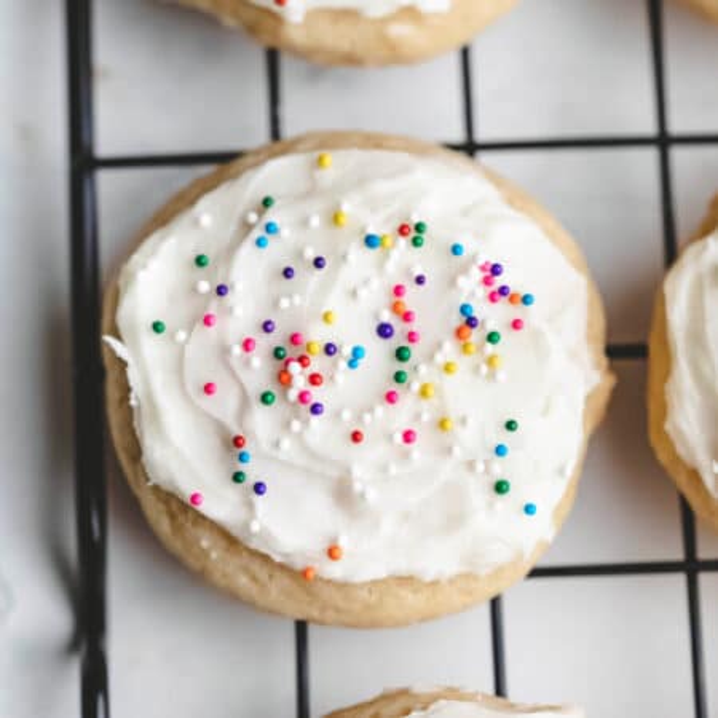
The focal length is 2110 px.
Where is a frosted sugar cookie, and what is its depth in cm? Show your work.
Pixel: (353, 377)
Edges: (109, 295), (583, 453)
Size in pixels = √((583 - 109)² + (453 - 295)²) = 500 px
Physical size ≈ 6.5 cm
Distance = focal length · physical size / size in pixels = 2110 · 6.5 / 500 = 27.4 cm
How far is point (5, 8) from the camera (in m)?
0.301
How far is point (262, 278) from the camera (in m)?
0.276
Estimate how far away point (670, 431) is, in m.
0.277
